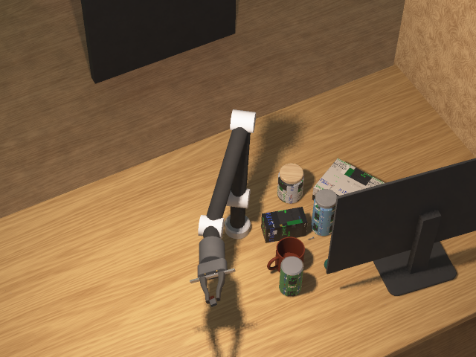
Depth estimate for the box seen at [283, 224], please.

about 320 centimetres

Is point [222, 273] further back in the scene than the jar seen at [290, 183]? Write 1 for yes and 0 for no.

0

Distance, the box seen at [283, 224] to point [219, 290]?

about 47 centimetres

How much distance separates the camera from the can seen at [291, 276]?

about 303 centimetres

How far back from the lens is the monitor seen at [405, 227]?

about 300 centimetres

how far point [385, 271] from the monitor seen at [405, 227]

about 22 centimetres

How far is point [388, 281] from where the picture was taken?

about 315 centimetres

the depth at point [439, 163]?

about 344 centimetres

